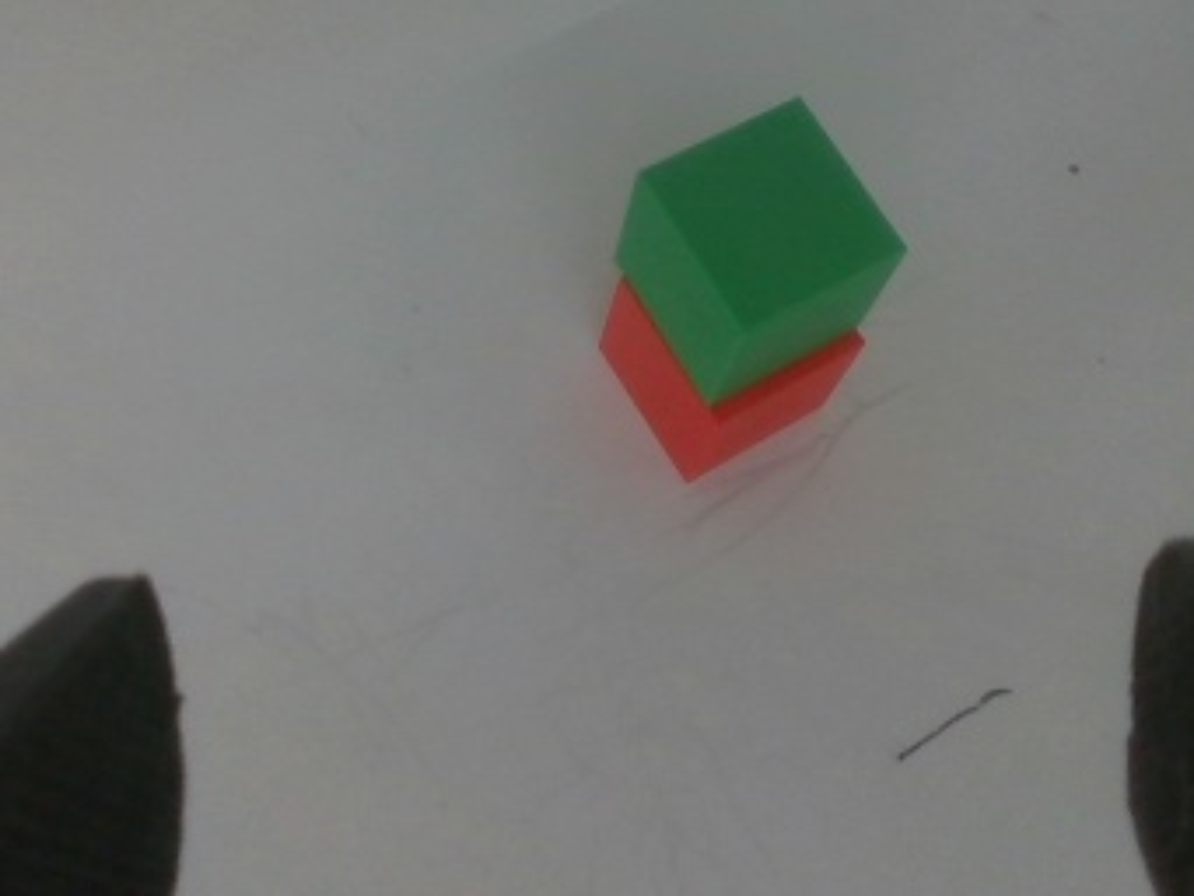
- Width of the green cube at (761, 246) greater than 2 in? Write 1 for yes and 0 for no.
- 1
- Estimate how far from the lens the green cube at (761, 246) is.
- Close to 0.379 m.
